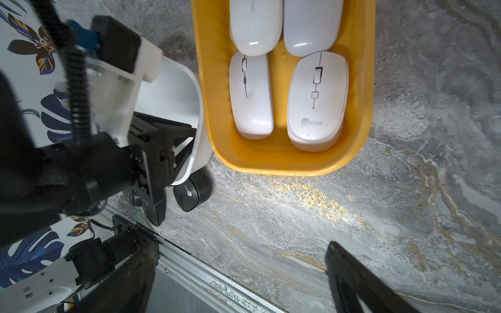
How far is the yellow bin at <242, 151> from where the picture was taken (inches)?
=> That's 9.2 inches.
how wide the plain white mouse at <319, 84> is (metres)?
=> Close to 0.058 metres.
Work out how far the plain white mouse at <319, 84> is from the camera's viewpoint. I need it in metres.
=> Estimated at 0.185 metres.
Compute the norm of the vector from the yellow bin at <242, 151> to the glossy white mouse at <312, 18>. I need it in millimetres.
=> I get 154 millimetres.
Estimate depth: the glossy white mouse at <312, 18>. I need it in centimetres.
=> Roughly 17.7 centimetres from the viewpoint.
